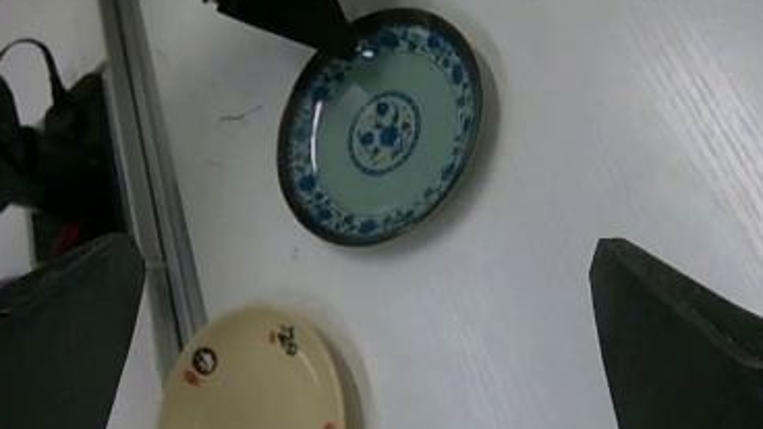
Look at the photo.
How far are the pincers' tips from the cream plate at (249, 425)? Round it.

Approximately 15 inches.

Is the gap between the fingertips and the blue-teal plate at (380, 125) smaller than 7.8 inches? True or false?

False.

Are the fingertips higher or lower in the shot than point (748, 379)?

Higher.

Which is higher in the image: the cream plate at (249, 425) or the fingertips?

The fingertips.

